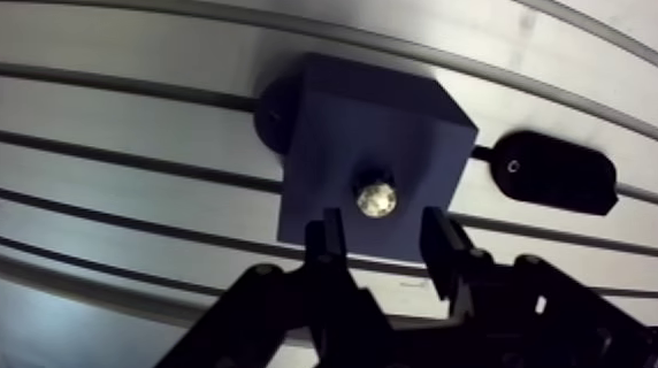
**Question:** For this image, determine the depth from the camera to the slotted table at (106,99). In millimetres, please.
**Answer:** ~236 millimetres

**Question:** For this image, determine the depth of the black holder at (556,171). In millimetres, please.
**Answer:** ~257 millimetres

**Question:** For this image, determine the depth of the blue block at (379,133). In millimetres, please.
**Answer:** ~179 millimetres

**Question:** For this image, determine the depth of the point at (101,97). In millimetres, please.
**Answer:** ~235 millimetres

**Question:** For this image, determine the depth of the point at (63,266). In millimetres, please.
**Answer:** ~303 millimetres

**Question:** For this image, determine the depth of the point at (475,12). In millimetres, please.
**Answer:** ~220 millimetres

